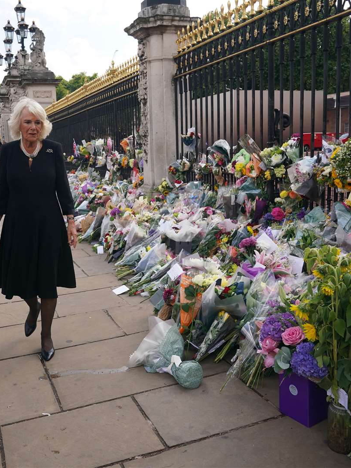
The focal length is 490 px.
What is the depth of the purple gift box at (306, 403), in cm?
258.8
